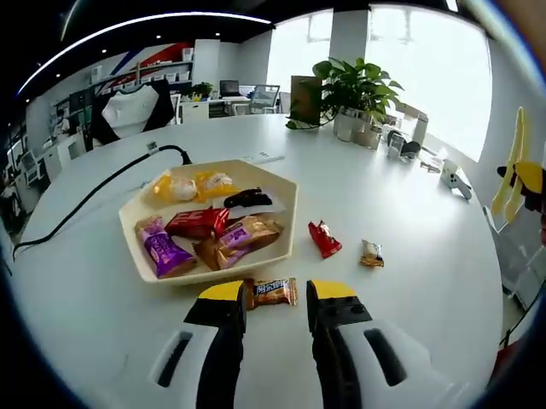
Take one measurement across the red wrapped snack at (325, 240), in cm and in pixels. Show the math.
Physical size ~ 3.6 cm
Endpoints: (317, 224), (333, 254)
Size in the image = sqrt((333 - 317)**2 + (254 - 224)**2) = 34 px
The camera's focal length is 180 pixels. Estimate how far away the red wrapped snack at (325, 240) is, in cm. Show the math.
Distance = focal length * physical size / size in the image = 180 * 3.6 / 34 = 19.1 cm
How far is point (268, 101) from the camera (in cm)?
228.8
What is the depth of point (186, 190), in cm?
21.2
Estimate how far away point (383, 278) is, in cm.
15.3
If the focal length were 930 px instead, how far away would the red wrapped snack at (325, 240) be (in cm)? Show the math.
Distance = focal length * physical size / size in the image = 930 * 3.6 / 34 = 98.5 cm
